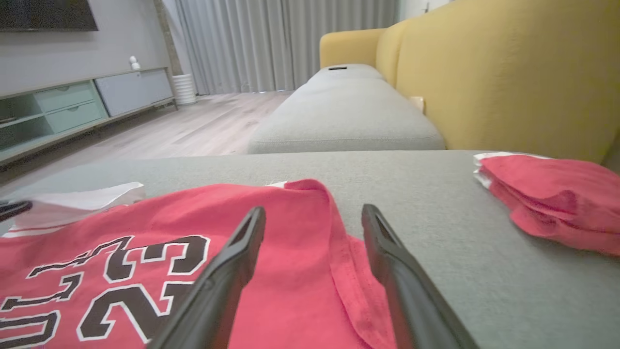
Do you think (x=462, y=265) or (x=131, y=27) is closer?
(x=462, y=265)

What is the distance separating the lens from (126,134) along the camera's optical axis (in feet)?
6.972

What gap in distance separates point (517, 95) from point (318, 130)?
43.6 centimetres

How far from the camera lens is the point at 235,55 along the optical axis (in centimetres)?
350.0

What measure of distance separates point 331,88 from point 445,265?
1.020 metres

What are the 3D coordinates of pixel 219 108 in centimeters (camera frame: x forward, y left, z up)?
(282.8, 108.5, 101.6)

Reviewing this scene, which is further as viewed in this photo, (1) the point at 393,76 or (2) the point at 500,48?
(1) the point at 393,76

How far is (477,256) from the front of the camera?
0.205 meters

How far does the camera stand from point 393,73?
150.0 cm

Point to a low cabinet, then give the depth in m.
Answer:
(73, 106), 1.725 m

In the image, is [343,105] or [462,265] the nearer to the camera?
[462,265]

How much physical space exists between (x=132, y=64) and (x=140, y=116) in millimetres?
566

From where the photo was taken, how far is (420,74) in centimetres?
94.1

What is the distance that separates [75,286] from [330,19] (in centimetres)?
384.1

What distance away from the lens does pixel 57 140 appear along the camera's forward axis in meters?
1.737

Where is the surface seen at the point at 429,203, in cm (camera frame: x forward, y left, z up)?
(27.1, -13.6, -1.1)

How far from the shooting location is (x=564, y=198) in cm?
19.5

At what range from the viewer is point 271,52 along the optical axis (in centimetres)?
343.3
